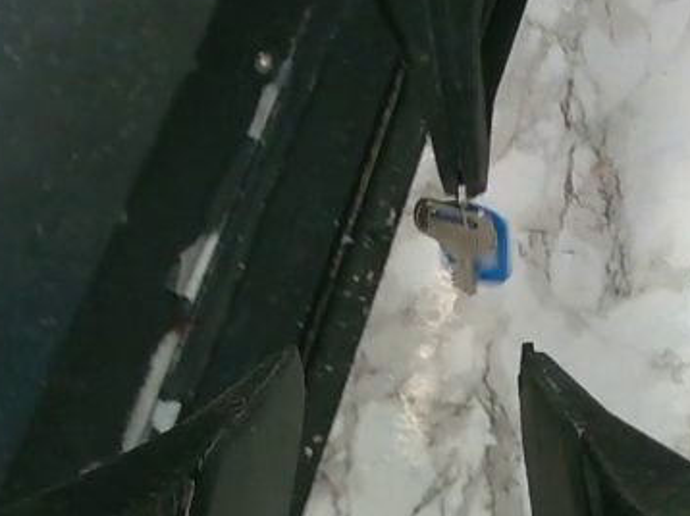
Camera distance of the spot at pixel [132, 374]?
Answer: 38.8 cm
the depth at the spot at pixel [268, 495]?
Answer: 12.1 cm
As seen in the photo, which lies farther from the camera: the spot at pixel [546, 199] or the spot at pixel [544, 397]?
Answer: The spot at pixel [546, 199]
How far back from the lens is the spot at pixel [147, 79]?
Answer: 46.7 cm
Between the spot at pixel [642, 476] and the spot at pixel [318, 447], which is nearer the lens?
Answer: The spot at pixel [642, 476]
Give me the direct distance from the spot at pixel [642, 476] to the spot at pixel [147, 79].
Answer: 43.2 cm
